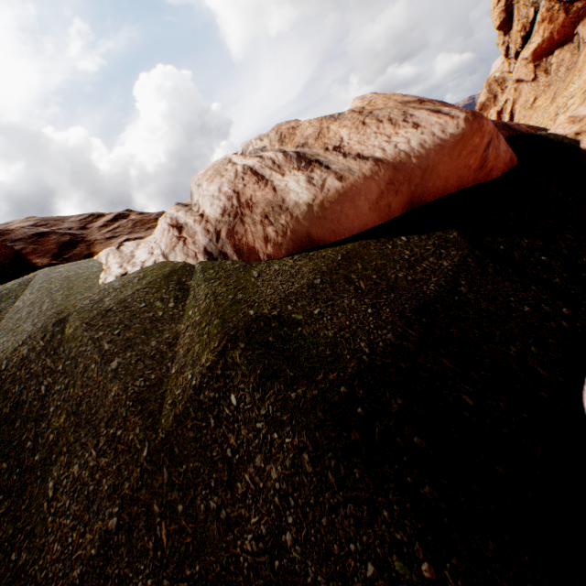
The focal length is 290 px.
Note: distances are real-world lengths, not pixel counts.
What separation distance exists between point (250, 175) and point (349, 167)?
168 centimetres

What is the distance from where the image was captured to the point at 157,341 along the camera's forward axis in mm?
3525

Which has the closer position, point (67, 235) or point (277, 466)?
point (277, 466)

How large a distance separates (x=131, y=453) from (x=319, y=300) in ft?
7.92

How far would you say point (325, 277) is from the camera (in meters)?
3.66

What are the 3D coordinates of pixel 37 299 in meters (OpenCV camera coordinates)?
(-4.04, 0.11, 4.62)

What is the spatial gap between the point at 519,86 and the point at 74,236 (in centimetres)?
4147

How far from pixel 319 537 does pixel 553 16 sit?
42.2 m

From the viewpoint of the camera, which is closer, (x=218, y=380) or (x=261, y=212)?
(x=218, y=380)

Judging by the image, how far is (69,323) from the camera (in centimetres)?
391

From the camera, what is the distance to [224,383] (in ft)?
9.53

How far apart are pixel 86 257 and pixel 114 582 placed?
6242mm

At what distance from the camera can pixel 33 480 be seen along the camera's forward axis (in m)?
2.97

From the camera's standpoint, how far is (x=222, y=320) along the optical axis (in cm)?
336

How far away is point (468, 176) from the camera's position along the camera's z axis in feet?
15.5

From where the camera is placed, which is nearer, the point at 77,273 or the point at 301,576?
the point at 301,576

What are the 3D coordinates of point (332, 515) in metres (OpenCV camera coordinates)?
(0.31, 1.71, 2.25)

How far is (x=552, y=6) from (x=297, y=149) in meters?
37.7

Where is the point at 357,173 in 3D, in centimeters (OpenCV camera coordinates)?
(100, -184, 452)

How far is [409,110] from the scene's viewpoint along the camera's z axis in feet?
17.4

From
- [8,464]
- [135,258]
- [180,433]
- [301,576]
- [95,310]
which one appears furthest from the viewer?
[135,258]

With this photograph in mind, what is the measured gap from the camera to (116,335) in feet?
11.9

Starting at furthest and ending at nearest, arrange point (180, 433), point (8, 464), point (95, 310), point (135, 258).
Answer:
point (135, 258) → point (95, 310) → point (8, 464) → point (180, 433)
